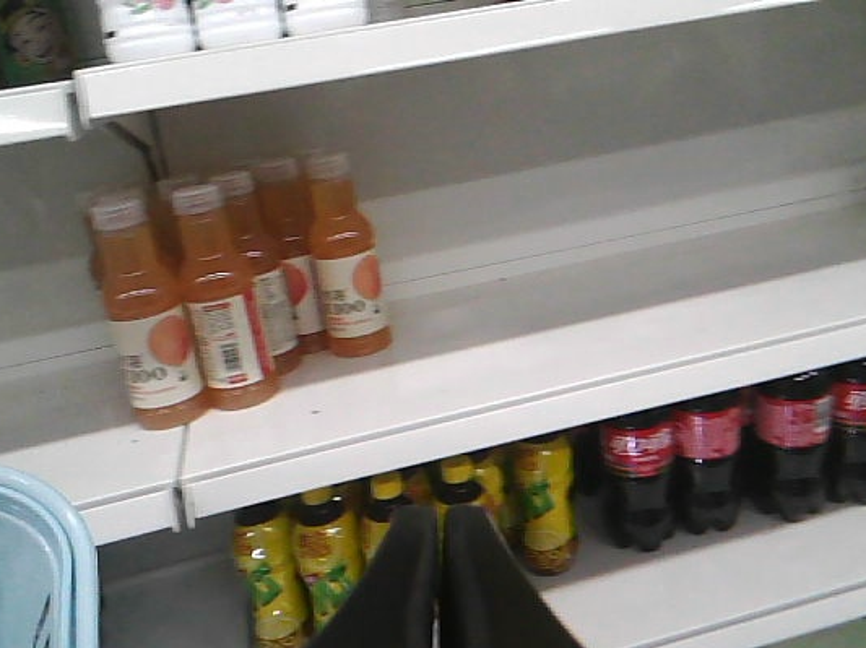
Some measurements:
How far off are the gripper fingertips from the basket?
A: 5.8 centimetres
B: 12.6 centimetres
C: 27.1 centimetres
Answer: C
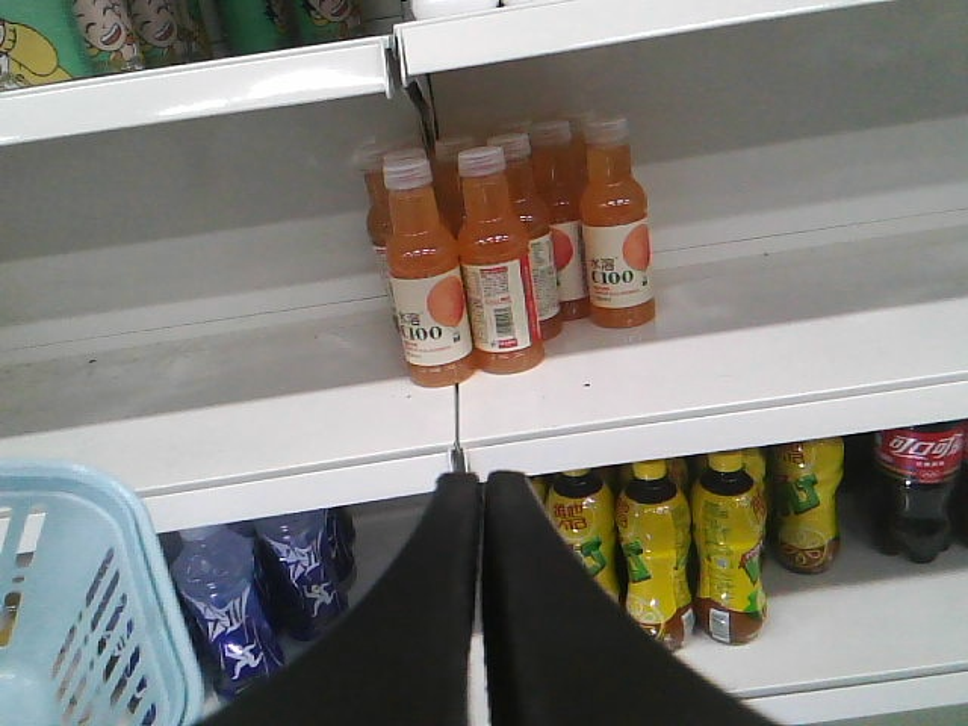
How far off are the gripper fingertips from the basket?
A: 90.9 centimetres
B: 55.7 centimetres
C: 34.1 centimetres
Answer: C
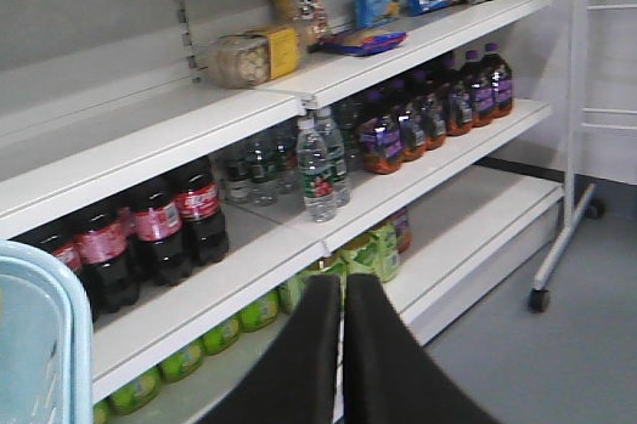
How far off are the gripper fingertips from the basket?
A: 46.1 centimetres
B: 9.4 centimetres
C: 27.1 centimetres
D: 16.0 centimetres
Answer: C
